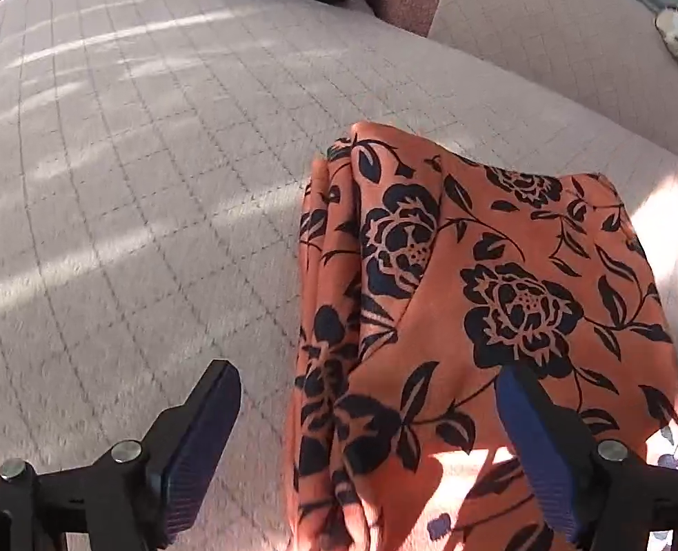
### Say the depth of pixel 511,402.
~10.4 centimetres.

### how far away is pixel 566,147 from the camera in this shot
~45.7 centimetres.

### distance camera pixel 90,174
~26.6 centimetres.

